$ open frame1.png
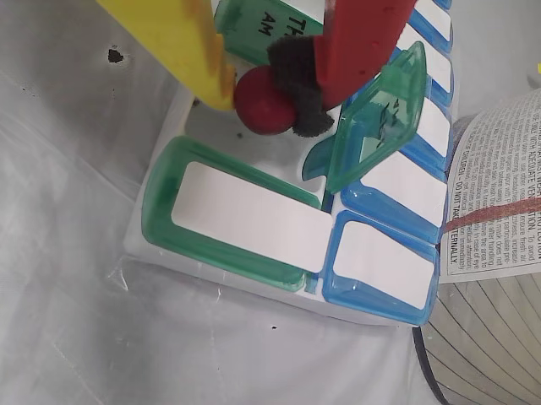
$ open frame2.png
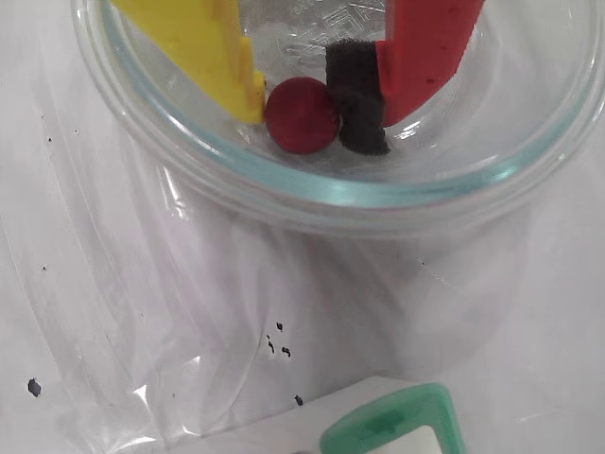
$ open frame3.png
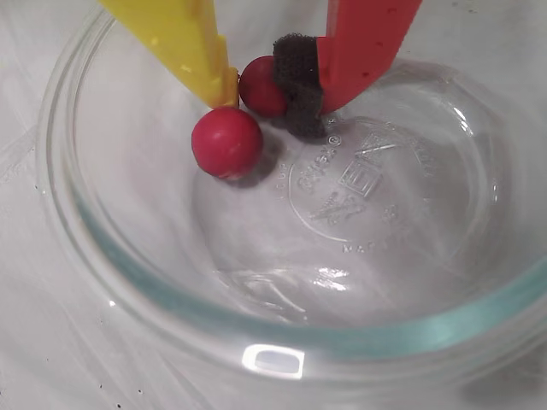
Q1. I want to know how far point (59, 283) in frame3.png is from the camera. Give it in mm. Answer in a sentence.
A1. The distance from the camera to point (59, 283) in frame3.png is 107mm.

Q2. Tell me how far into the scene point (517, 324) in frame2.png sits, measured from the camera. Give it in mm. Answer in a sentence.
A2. Point (517, 324) in frame2.png sits 98mm from the camera.

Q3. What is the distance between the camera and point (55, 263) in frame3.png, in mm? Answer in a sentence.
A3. From the lens, point (55, 263) in frame3.png is about 108mm away.

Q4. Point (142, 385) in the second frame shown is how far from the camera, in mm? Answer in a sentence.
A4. The distance from the camera to point (142, 385) in the second frame shown comes out to 102mm.

